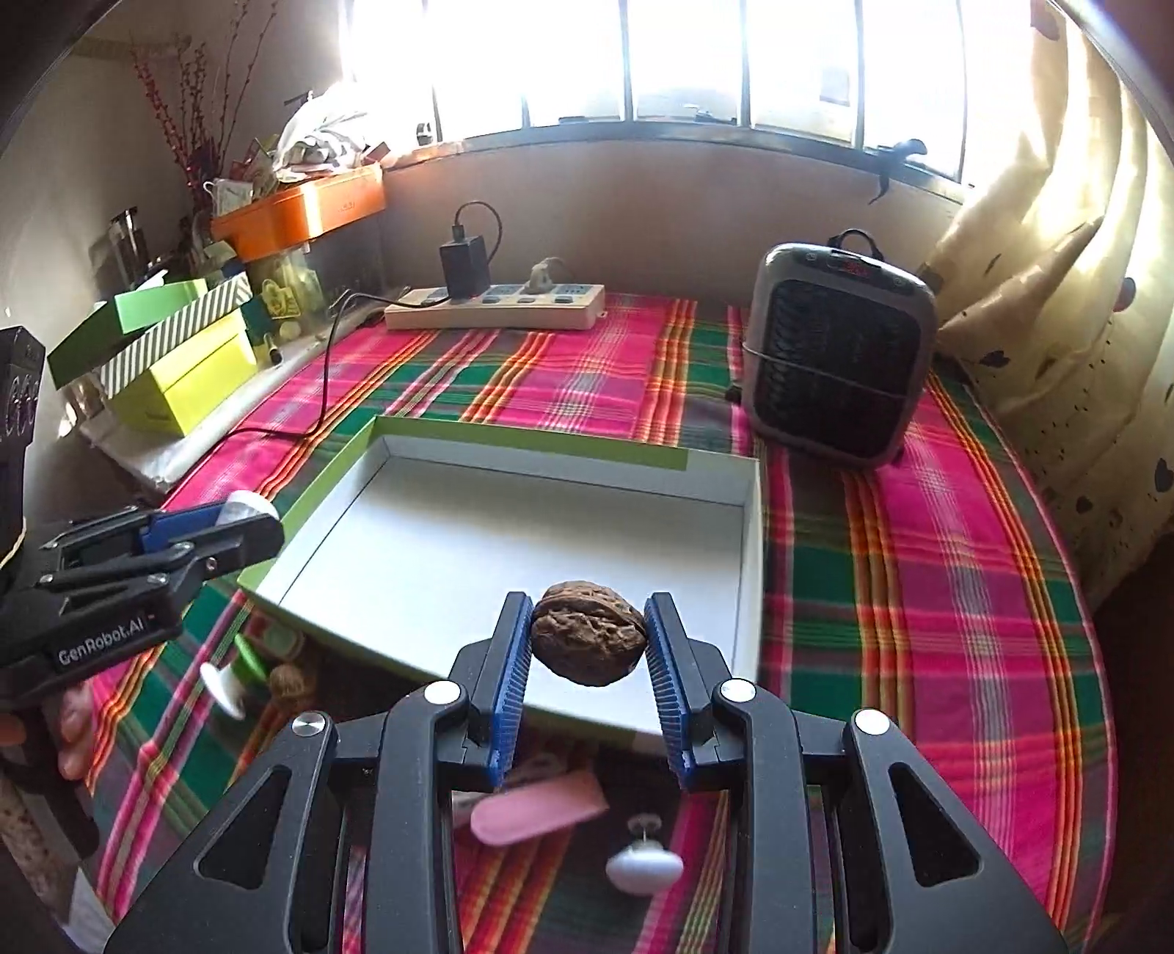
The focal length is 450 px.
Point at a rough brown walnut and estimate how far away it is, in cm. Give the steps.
Pixel: (588, 634)
Endpoints: (534, 610), (640, 656)
Size in pixels = √((640 − 534)² + (656 − 610)²) = 116 px
Real size ≈ 2.8 cm
Distance from the camera = focal length × real size ÷ size in pixels = 450 × 2.8 ÷ 116 = 10.9 cm
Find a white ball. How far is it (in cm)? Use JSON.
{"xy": [642, 869], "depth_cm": 10.7}
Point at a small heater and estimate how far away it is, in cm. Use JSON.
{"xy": [837, 346], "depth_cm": 21.6}
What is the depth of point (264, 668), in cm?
16.2
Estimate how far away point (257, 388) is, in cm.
41.9
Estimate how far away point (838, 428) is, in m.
0.242
